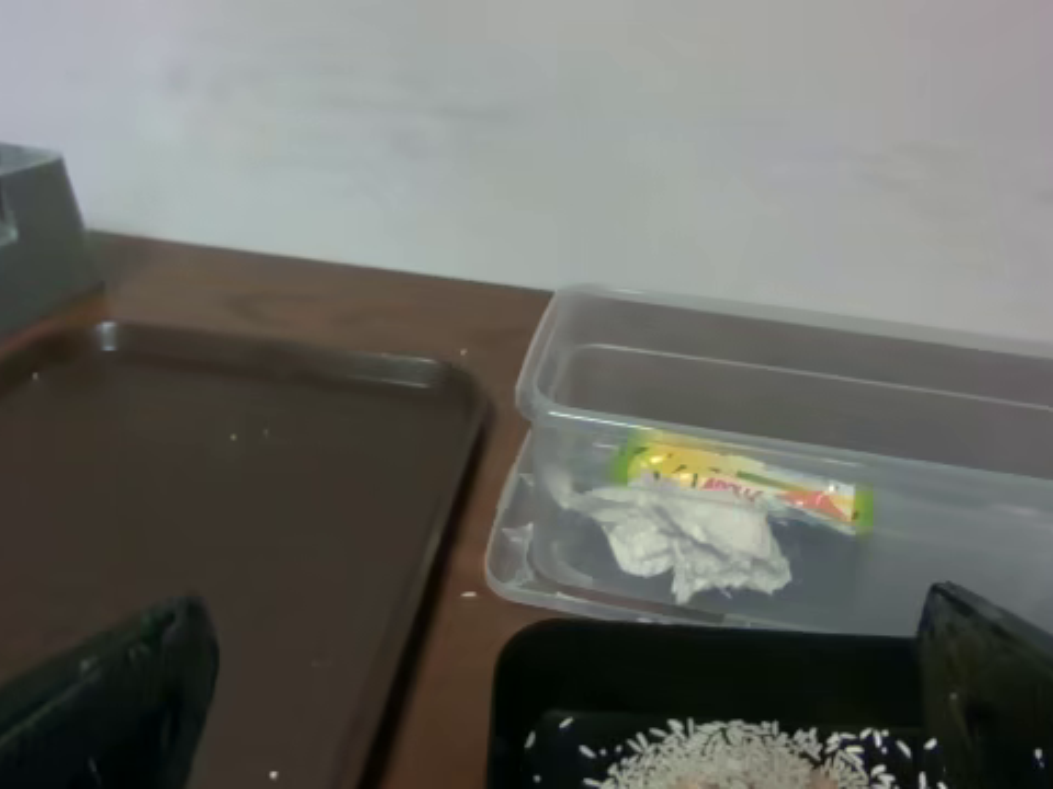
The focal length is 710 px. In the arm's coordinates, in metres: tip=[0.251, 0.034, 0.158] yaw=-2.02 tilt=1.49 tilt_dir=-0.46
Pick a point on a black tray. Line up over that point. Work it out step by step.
Black tray: at (154, 463)
Going straight down, the gripper lands: below the image
Error right in the image ~ -0.205 m
Error up in the image ~ 0.245 m
Image right, in the arm's axes = (cos(yaw), sin(yaw)) = (cos(-2.02), sin(-2.02)) = (-0.434, -0.901)
Image up, in the arm's axes = (-sin(yaw), cos(yaw)) = (0.901, -0.434)
Move = error right * image right + error up * image up = -0.205 * (-0.434, -0.901) + 0.245 * (0.901, -0.434) = (0.310, 0.078) m
Target = tip + move = (0.251, 0.034) + (0.310, 0.078) = (0.561, 0.112) m
Distance to move = sqrt(0.310**2 + 0.078**2) = 0.320 m
Lined up already (within 0.02 m)? 0.320 >= 0.02, so no
